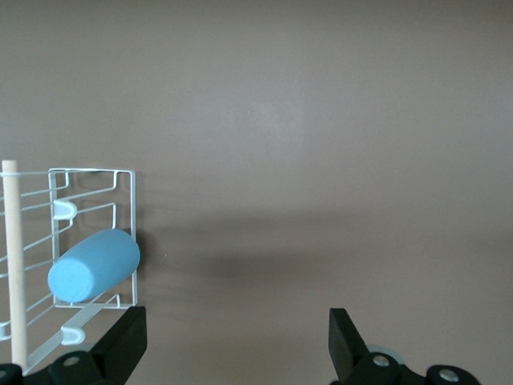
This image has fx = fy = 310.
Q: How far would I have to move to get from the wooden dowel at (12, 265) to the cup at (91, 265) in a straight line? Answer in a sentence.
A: The Euclidean distance from the wooden dowel at (12, 265) to the cup at (91, 265) measures 0.077 m.
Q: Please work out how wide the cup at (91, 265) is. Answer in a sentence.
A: The true width of the cup at (91, 265) is 0.070 m.
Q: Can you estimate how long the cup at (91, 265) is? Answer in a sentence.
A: A ruler laid along the cup at (91, 265) would read about 0.135 m.
